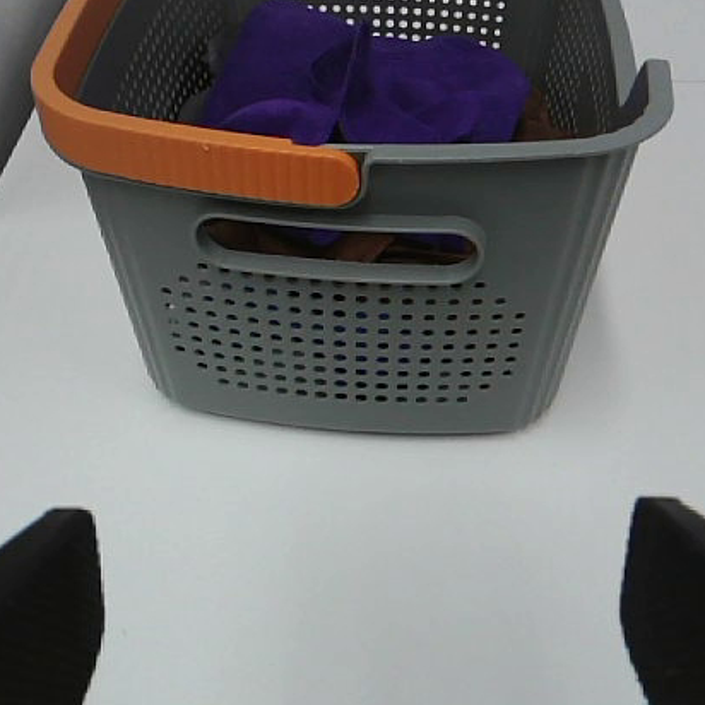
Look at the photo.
**Question:** Which direction of camera yaw, left or right, would take the orange handle farther from the middle of the image?
1) left
2) right
**Answer:** 2) right

**Question:** If I crop the image to keep only what lies right of the gripper, will the orange handle still be in the crop?
1) yes
2) no
**Answer:** 2) no

